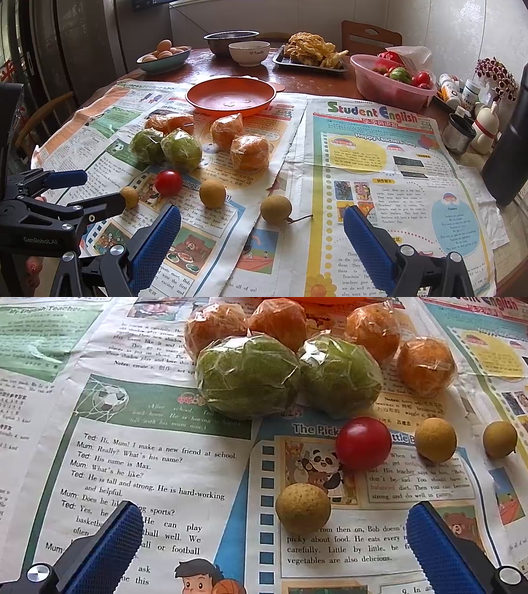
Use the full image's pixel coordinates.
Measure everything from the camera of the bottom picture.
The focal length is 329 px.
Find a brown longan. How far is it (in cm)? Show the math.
Pixel: (303, 509)
Edge pixels: (278, 517), (329, 498)
Apparent size = √((329 − 278)² + (517 − 498)²) = 54 px
Physical size ≈ 2.3 cm
Distance from the camera = focal length × physical size ÷ apparent size = 329 × 2.3 ÷ 54 = 14.0 cm
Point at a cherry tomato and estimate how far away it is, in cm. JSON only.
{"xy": [364, 444], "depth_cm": 15.8}
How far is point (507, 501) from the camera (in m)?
0.17
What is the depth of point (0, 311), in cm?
21.4
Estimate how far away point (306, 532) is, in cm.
13.7
